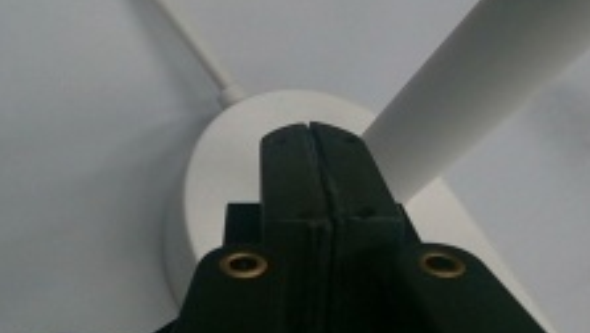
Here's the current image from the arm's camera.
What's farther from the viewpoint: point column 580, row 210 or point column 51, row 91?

point column 580, row 210

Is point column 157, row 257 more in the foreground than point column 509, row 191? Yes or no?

yes

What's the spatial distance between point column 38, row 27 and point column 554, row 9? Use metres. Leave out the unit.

0.181

